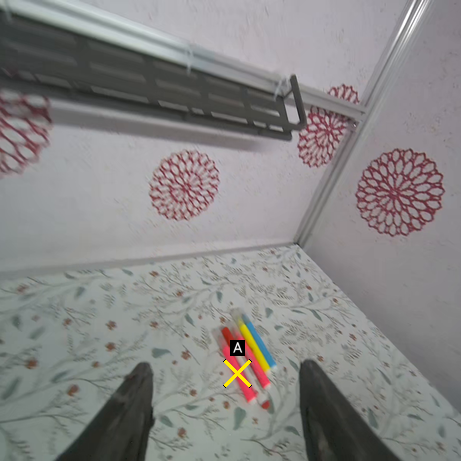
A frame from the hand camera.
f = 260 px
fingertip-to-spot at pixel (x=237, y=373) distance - 40.4 cm
